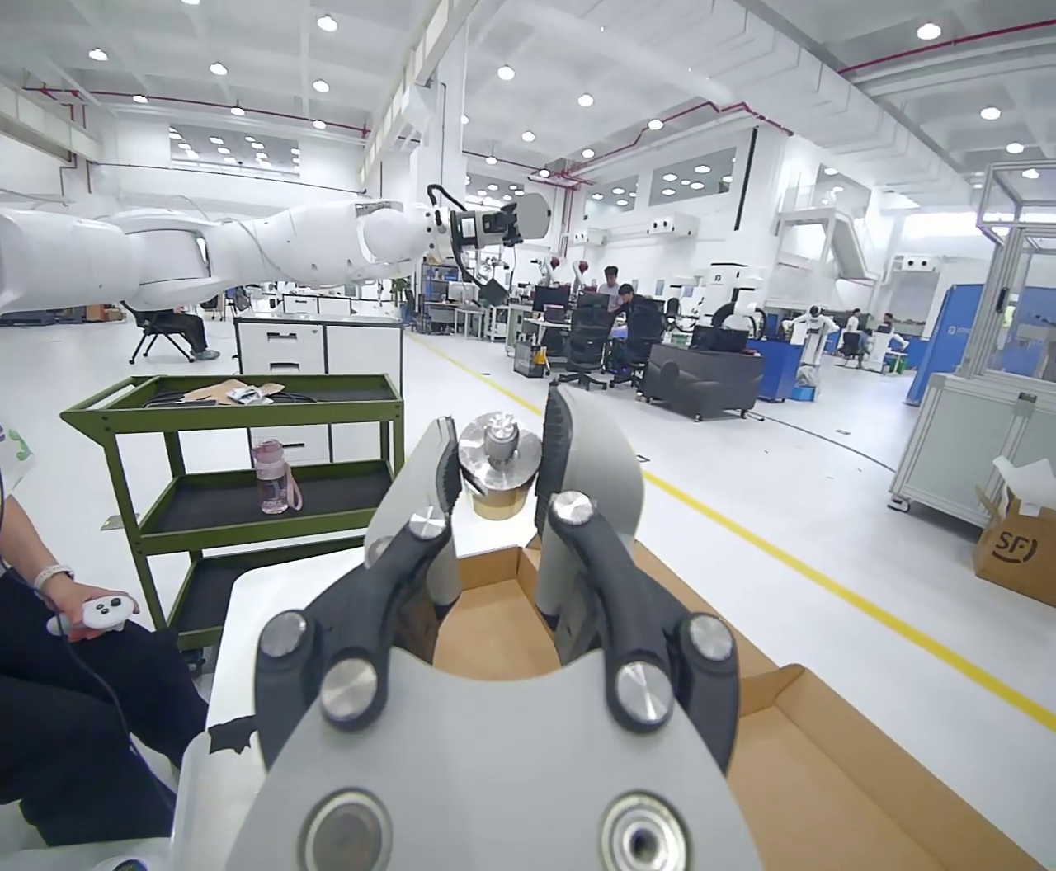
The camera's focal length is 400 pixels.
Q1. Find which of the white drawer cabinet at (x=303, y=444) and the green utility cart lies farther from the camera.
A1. In this photo, of the white drawer cabinet at (x=303, y=444) and the green utility cart, the more distant one is the white drawer cabinet.

